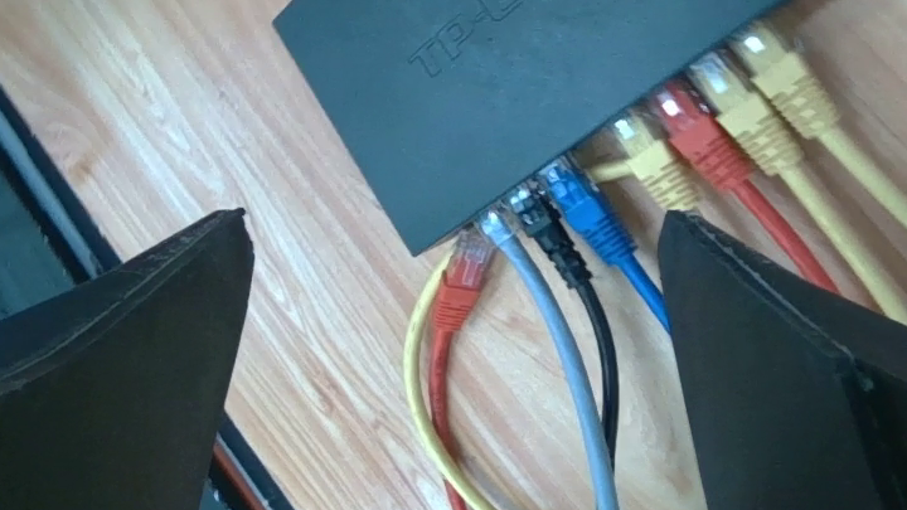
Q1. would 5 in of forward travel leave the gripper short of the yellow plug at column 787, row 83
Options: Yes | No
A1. No

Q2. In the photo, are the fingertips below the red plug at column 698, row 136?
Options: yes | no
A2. yes

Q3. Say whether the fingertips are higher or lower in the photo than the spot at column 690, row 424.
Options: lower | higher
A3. higher

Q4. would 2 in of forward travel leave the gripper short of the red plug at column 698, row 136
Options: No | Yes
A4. Yes

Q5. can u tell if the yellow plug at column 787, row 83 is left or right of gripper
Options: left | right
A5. right

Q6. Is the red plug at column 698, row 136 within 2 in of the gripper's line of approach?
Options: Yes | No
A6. No

